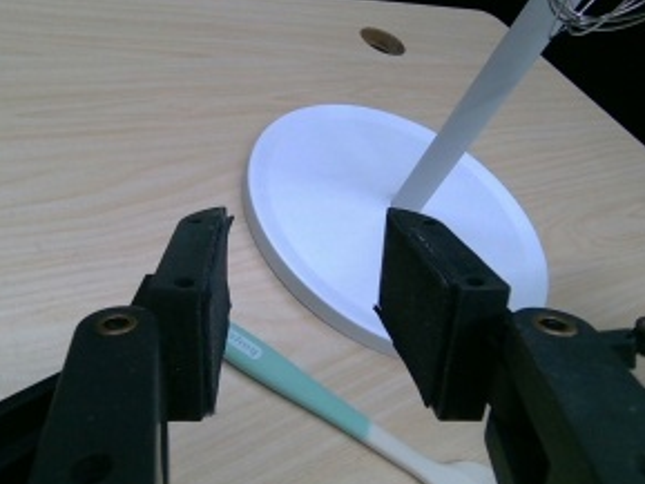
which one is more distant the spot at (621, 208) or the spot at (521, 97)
the spot at (521, 97)
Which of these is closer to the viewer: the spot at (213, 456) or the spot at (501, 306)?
Closer: the spot at (501, 306)
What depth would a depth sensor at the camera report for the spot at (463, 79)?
Roughly 51.1cm from the viewpoint.
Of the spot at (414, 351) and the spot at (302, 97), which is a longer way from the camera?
The spot at (302, 97), by depth.
